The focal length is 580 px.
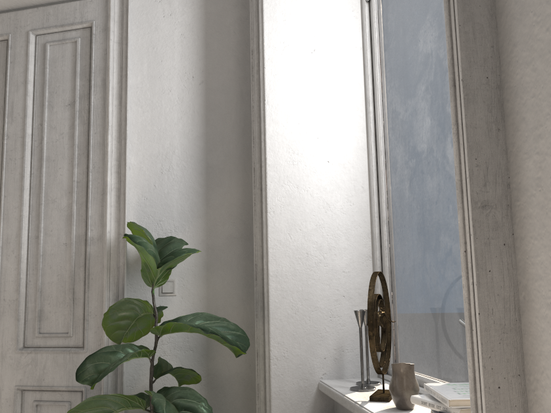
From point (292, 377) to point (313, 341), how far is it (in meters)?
0.17

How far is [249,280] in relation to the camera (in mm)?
2799

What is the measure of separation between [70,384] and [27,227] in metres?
0.79

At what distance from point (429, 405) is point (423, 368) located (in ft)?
2.39

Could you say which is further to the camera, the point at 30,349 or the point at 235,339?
the point at 30,349

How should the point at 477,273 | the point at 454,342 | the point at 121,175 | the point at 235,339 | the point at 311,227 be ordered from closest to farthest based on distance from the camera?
the point at 477,273 → the point at 454,342 → the point at 235,339 → the point at 311,227 → the point at 121,175

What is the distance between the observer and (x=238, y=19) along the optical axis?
300cm

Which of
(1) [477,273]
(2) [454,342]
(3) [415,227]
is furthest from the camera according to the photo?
(3) [415,227]

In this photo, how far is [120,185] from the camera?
2.77m

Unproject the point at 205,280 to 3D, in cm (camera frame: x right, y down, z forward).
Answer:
(-33, 35, 277)

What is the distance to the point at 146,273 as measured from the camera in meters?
2.38

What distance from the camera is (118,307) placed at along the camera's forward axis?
2.50 metres

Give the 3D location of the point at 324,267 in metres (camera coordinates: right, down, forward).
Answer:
(0.21, 0.26, 2.49)

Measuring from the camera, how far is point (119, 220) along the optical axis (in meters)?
2.74

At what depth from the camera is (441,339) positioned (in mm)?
1947

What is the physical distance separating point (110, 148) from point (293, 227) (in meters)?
0.98

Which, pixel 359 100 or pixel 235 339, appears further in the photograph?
pixel 359 100

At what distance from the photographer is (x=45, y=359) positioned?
8.95 feet

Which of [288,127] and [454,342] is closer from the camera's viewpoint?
[454,342]

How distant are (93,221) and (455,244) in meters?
1.71

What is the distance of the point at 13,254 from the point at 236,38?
1.54 m

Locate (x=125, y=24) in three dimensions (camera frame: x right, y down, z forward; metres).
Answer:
(-0.74, -0.89, 2.88)

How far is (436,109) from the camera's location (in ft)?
6.56
